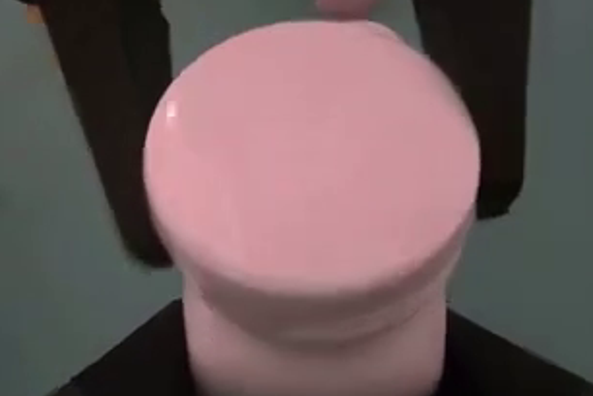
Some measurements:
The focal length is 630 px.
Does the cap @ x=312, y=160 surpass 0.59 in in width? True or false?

true

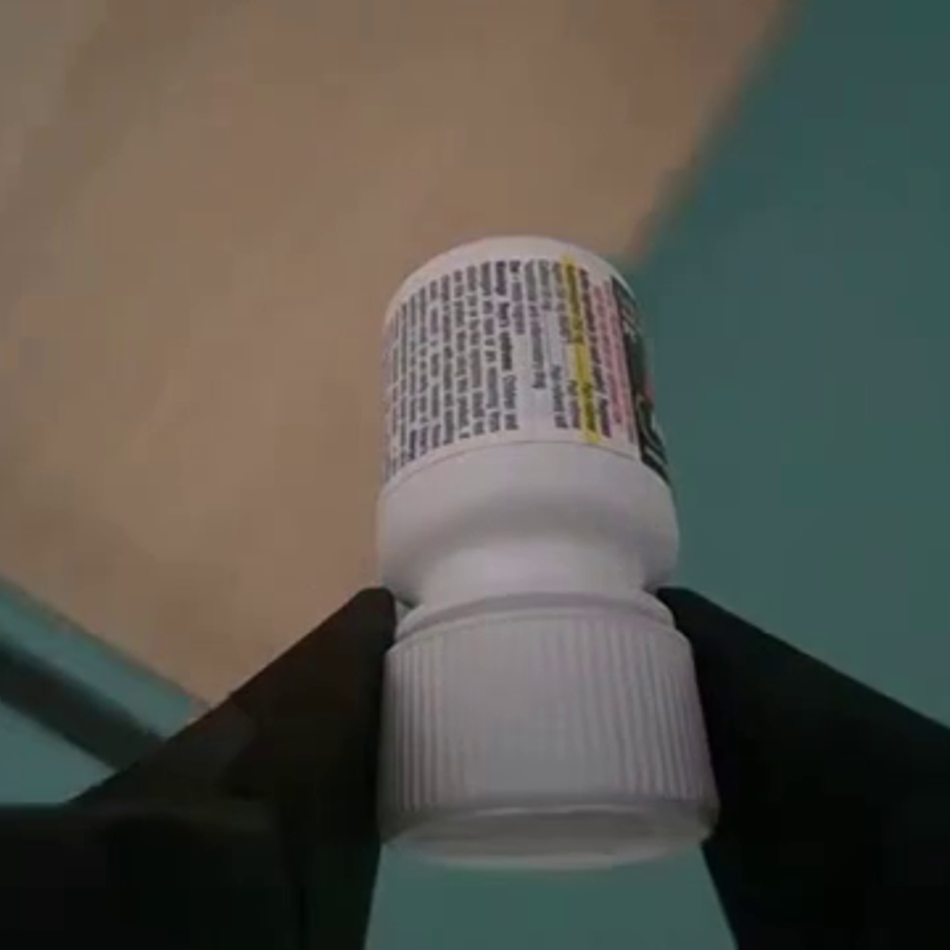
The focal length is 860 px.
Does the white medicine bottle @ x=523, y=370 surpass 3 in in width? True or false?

false

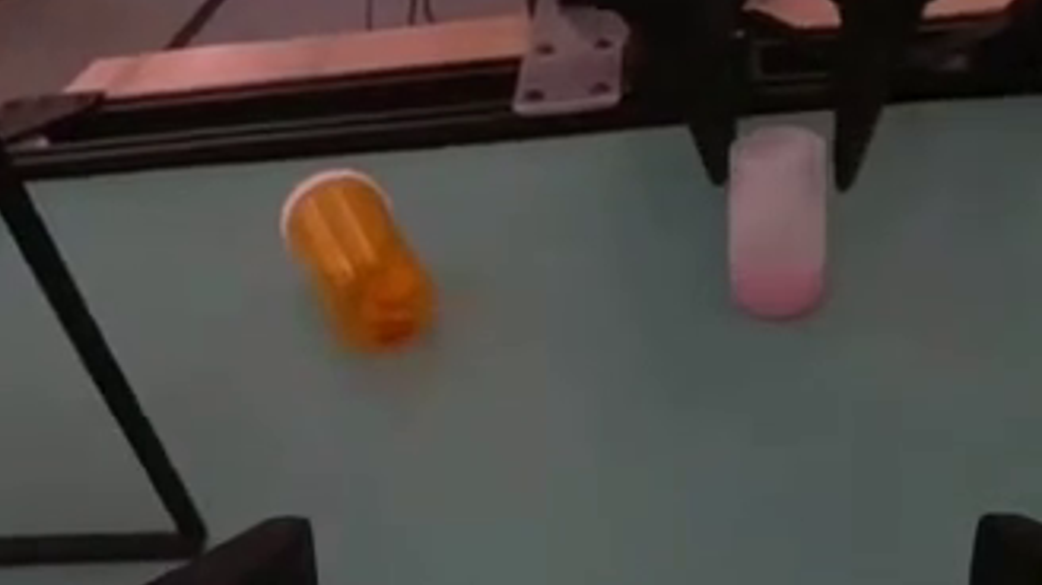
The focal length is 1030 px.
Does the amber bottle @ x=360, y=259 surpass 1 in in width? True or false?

true

